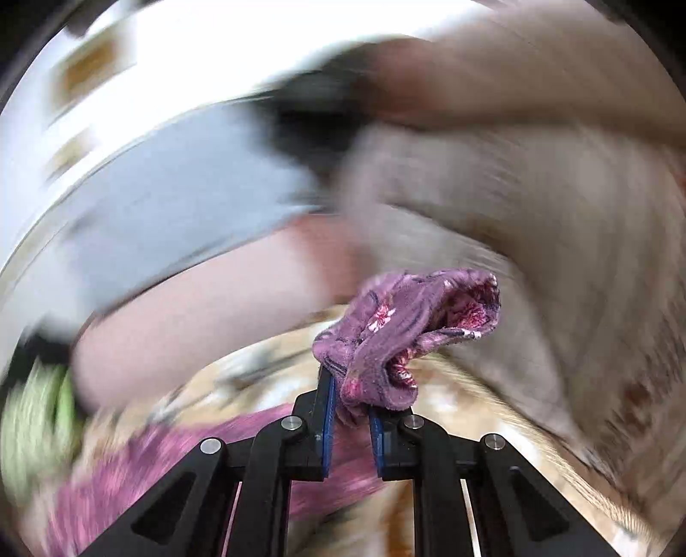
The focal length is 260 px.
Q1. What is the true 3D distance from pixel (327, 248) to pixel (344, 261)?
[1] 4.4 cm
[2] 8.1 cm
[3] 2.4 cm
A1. [1]

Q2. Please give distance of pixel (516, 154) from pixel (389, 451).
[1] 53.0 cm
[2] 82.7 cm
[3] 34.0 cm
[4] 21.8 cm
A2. [3]

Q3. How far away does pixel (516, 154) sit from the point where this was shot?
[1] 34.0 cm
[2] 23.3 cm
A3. [2]

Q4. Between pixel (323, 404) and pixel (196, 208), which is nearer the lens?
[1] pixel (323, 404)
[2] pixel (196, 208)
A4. [1]

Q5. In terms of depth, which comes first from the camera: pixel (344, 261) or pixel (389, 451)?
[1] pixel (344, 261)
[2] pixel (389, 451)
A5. [2]

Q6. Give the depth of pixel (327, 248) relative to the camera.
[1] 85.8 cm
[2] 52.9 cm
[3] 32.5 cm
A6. [2]

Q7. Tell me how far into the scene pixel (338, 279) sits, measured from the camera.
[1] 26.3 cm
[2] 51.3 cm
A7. [2]

